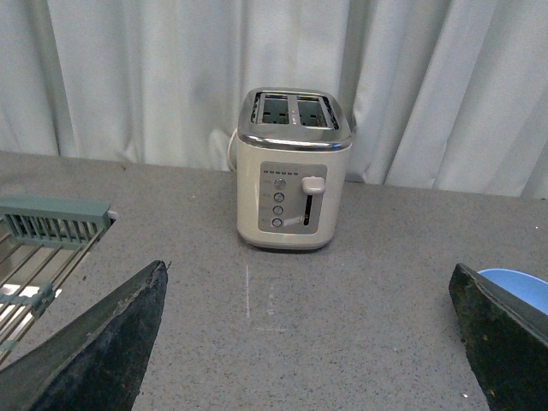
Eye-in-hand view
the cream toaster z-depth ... 41.7 centimetres
